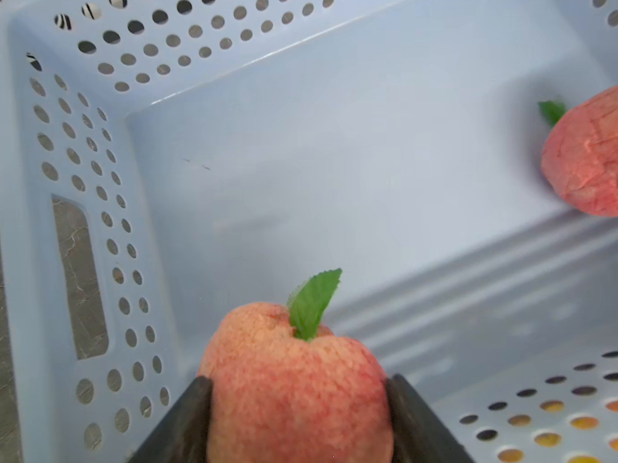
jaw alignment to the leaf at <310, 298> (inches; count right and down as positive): (+0.2, -0.5)
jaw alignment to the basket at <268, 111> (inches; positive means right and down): (-0.8, -2.1)
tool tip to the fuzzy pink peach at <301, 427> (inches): 0.7
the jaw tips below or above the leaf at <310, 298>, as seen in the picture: below
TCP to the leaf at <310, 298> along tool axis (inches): 1.0
